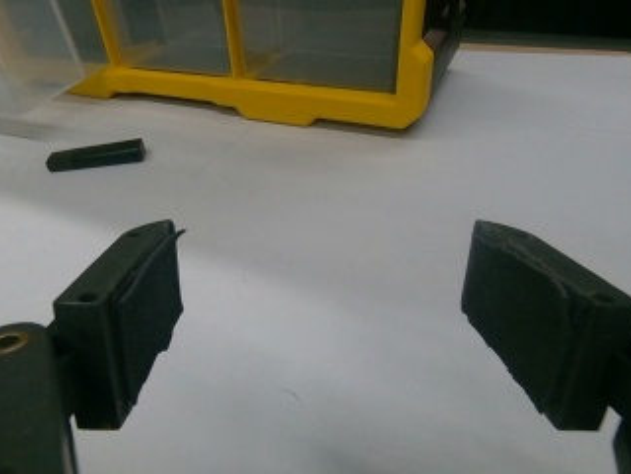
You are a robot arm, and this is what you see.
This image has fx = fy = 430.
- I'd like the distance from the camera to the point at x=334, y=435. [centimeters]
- 13.5 centimetres
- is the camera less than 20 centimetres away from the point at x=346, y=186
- No
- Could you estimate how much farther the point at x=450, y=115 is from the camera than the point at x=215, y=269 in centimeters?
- 11.3 centimetres
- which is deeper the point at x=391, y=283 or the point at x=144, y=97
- The point at x=144, y=97
